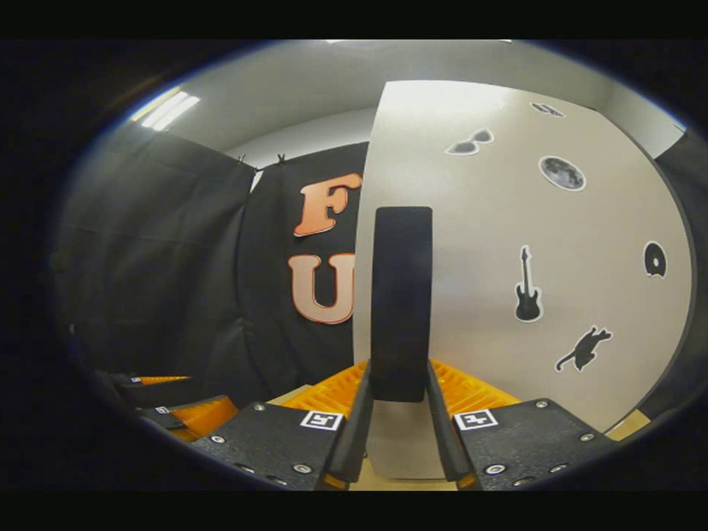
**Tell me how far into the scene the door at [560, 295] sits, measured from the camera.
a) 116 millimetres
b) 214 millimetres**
a

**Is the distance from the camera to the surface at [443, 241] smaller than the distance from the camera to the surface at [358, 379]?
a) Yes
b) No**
b

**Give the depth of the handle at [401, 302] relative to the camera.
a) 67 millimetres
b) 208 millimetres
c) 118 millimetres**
c

